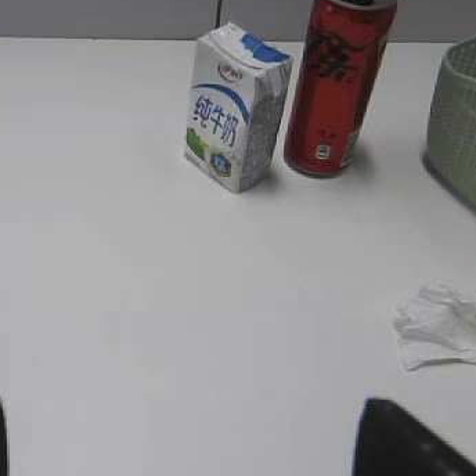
Input: Does the milk carton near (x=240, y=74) lie left or right of the jaws?
Output: right
Input: Compute the up-down displacement of the milk carton from the gripper's pointing axis in the tool frame. Report lengths in centimeters.
Output: 3.0 up
Input: Depth reading at the milk carton, in centimeters? Leave out the unit.
Output: 44.8
